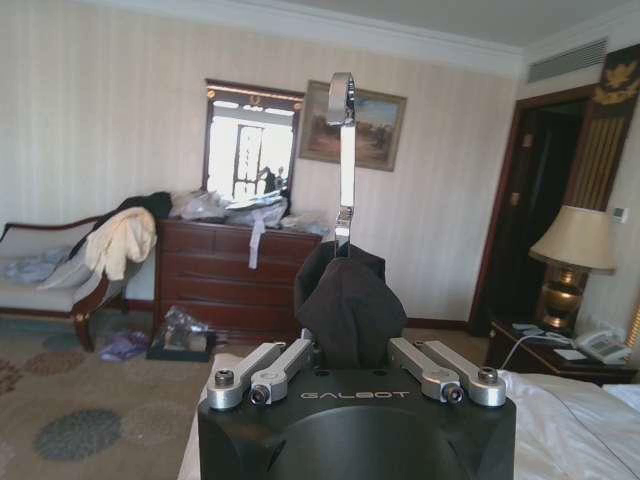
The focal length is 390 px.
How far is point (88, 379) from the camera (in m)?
2.29
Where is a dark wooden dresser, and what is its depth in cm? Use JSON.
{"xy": [235, 280], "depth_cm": 288.1}
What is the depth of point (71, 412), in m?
2.01
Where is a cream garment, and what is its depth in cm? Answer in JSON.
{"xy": [121, 243], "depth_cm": 243.4}
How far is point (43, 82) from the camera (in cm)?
287.5
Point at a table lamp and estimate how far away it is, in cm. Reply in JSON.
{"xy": [572, 260], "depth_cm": 214.1}
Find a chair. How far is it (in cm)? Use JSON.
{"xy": [40, 298], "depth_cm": 246.8}
